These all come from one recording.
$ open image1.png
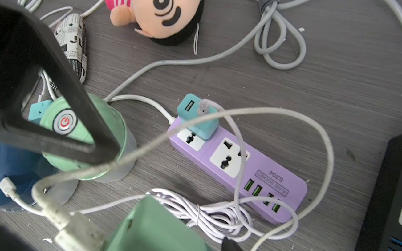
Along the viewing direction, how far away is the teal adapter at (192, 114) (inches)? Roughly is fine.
approximately 9 inches

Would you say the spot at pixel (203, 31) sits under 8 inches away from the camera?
no

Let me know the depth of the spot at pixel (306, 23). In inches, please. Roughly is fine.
approximately 14 inches

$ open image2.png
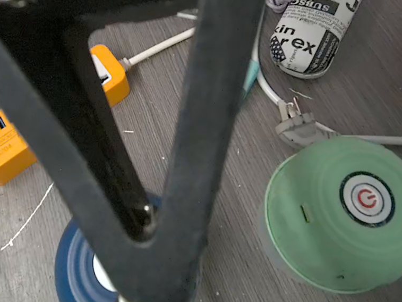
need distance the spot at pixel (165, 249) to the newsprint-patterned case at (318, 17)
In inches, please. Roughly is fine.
approximately 12 inches

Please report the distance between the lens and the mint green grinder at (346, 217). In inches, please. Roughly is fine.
approximately 8 inches

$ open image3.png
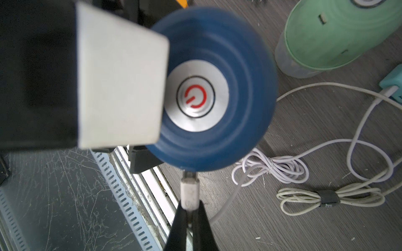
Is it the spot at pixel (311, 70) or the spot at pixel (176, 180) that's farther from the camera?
the spot at pixel (176, 180)

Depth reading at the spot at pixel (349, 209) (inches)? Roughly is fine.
approximately 8 inches

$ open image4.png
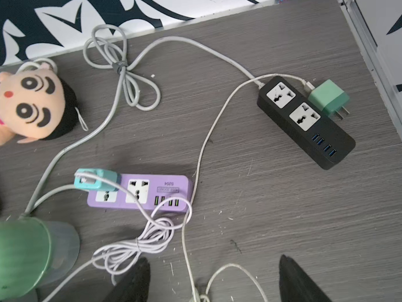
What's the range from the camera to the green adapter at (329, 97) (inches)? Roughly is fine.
approximately 12 inches

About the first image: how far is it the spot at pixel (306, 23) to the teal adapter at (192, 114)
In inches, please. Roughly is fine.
approximately 10 inches

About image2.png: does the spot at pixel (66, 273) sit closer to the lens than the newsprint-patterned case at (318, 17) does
yes

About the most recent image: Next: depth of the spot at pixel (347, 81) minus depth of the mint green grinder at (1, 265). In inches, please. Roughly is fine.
approximately 4 inches

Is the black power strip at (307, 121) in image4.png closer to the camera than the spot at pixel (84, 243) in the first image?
no

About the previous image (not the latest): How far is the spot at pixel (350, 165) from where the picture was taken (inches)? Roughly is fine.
approximately 8 inches

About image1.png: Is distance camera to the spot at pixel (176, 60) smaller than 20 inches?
yes

